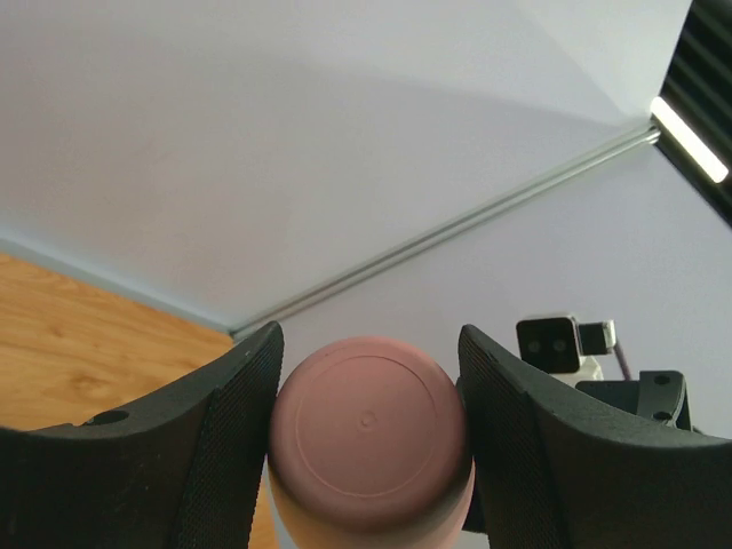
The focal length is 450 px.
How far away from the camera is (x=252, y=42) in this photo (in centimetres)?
44.8

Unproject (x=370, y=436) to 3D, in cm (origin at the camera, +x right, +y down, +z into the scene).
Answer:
(-0.1, 4.2, 11.7)

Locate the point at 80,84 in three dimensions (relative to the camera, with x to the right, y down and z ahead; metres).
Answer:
(-0.280, -0.185, 0.421)

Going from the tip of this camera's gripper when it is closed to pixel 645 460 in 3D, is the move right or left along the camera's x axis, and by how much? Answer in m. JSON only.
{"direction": "right", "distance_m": 0.033}

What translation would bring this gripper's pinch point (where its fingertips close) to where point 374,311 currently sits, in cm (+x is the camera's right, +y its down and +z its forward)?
(0.3, 4.9, 76.6)

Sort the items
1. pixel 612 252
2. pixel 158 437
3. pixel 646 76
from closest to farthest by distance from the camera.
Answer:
1. pixel 158 437
2. pixel 646 76
3. pixel 612 252

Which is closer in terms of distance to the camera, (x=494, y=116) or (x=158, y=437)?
(x=158, y=437)

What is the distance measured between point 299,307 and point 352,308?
11.6cm

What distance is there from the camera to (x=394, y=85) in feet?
1.84

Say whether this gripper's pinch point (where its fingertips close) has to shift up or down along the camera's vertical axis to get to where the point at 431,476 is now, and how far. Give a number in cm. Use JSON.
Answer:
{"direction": "down", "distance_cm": 3.0}

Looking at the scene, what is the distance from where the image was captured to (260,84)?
0.49 m

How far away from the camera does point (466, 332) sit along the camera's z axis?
145mm

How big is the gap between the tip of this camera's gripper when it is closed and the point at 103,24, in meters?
0.41

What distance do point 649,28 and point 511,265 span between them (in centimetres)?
42.4

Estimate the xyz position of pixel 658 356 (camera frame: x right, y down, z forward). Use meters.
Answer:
(0.469, 0.129, 0.727)

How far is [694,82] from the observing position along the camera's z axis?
7.525 feet

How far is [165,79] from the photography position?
447 millimetres

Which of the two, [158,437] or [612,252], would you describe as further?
[612,252]

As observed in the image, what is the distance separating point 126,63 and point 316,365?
431 mm

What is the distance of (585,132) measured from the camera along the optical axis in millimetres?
797

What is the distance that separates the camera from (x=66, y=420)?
1.640 ft

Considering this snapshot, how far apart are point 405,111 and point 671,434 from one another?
0.59 m

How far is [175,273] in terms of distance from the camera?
0.73 m

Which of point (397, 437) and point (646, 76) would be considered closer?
point (397, 437)

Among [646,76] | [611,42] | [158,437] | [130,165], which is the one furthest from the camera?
[646,76]

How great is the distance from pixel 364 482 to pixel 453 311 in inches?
30.27

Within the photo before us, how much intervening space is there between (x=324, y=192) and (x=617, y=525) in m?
0.66
